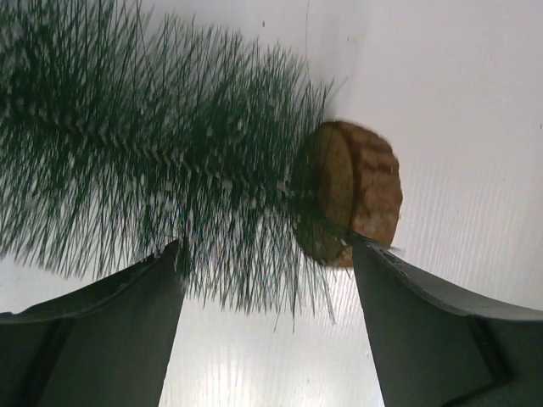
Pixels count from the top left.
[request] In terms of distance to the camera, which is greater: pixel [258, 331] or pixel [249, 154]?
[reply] Pixel [258, 331]
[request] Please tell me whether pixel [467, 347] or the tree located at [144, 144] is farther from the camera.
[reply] The tree located at [144, 144]
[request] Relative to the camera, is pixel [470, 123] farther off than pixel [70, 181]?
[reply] Yes
